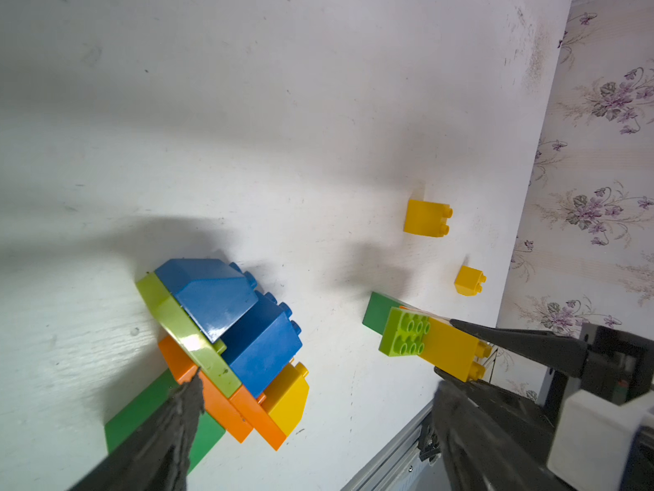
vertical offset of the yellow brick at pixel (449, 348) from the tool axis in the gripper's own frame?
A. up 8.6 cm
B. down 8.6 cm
B
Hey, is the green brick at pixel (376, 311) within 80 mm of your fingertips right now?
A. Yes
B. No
B
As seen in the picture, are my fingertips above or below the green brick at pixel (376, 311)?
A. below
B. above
A
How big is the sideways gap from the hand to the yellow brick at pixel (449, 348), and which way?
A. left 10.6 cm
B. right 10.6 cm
B
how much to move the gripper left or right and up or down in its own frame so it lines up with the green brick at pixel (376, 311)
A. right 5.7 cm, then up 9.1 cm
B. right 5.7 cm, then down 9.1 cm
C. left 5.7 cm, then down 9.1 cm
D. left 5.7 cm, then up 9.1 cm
B
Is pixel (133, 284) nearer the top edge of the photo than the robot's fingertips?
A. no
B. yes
B
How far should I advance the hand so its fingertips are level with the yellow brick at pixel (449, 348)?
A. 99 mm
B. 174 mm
A
